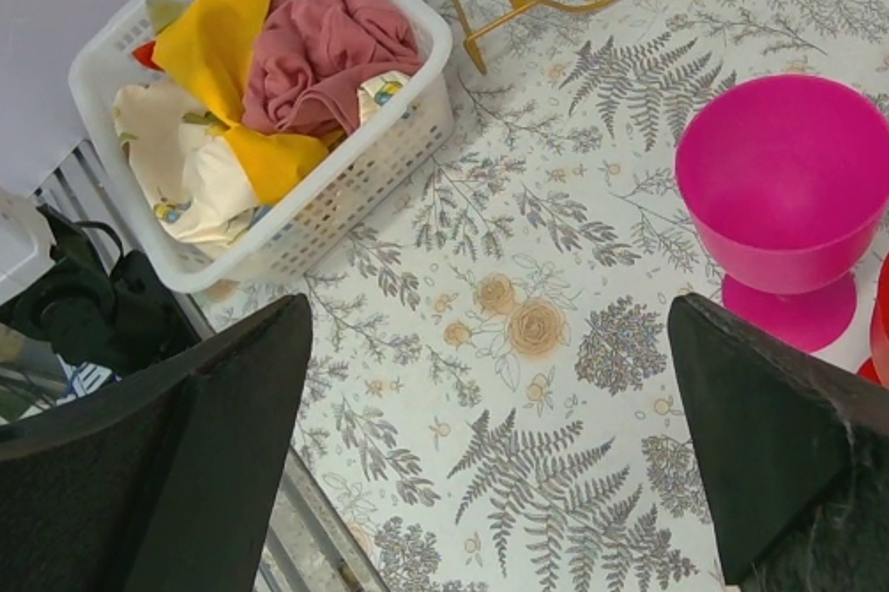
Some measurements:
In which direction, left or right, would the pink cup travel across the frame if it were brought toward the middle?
left
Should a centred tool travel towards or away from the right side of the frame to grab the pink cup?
towards
